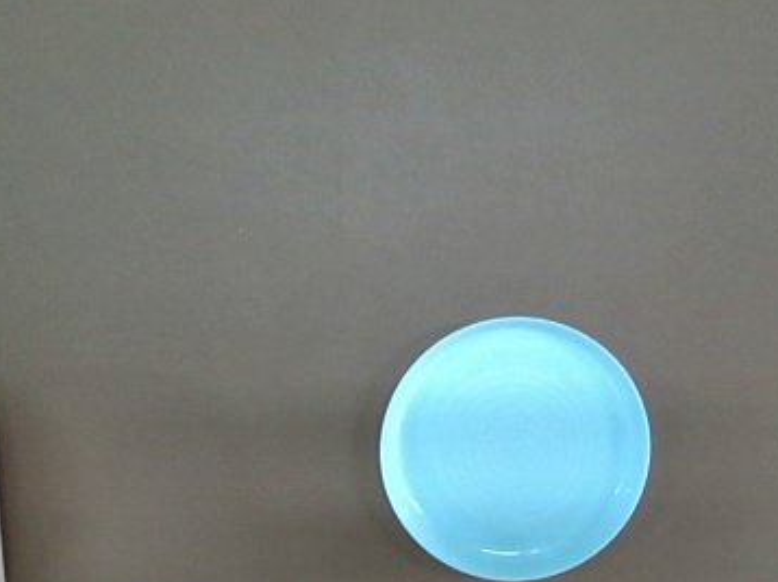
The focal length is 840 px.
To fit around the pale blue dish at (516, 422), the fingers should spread 0.183 meters.
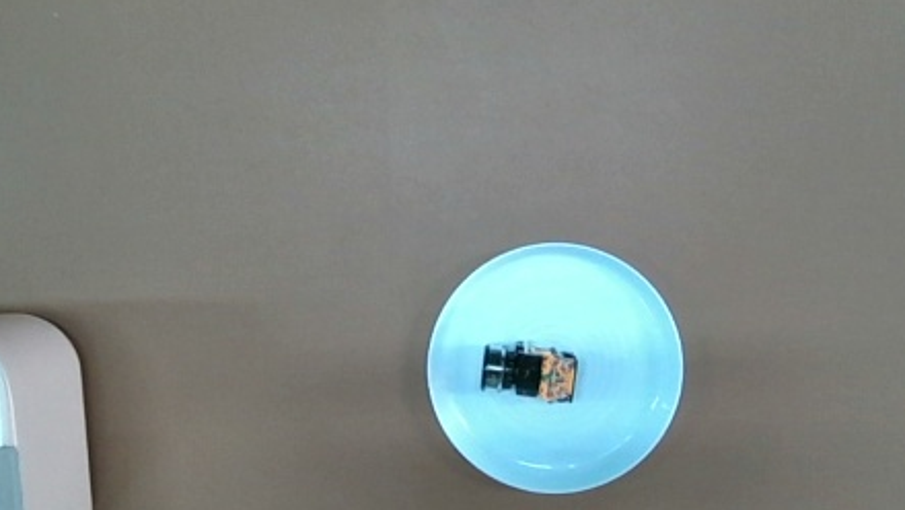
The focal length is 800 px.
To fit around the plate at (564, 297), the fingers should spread 0.183 meters.
